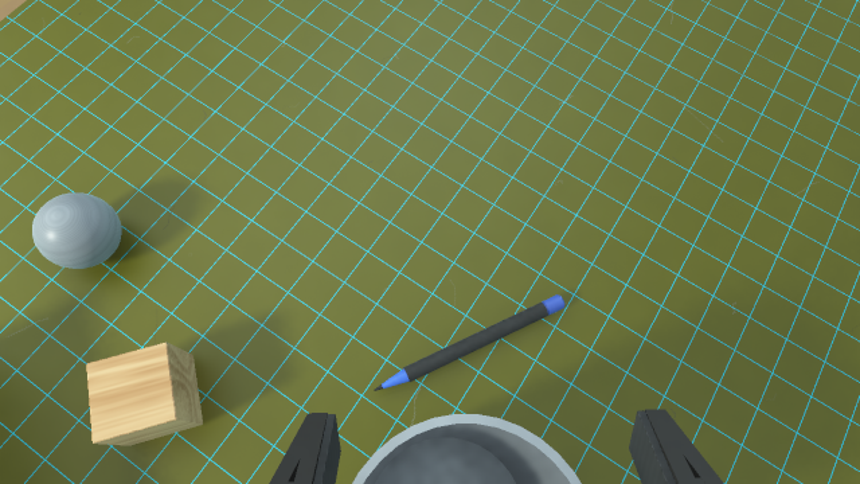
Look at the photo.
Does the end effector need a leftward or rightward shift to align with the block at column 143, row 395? left
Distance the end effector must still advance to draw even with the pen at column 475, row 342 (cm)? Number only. 13.9
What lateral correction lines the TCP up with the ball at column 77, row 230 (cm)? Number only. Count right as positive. -18.7
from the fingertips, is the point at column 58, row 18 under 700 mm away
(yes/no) yes
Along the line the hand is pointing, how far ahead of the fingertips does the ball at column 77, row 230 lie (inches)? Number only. 6.1
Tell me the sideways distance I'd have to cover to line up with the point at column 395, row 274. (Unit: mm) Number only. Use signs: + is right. -32
